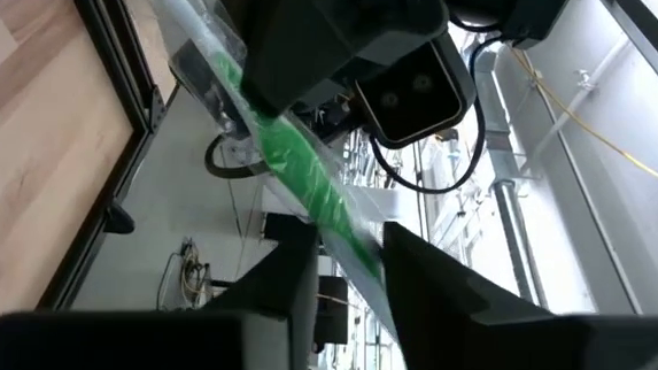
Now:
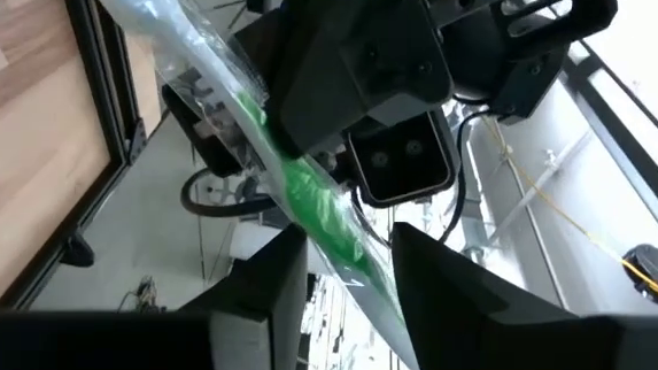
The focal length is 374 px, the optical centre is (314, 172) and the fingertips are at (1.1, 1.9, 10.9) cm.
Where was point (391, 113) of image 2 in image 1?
[383, 52]
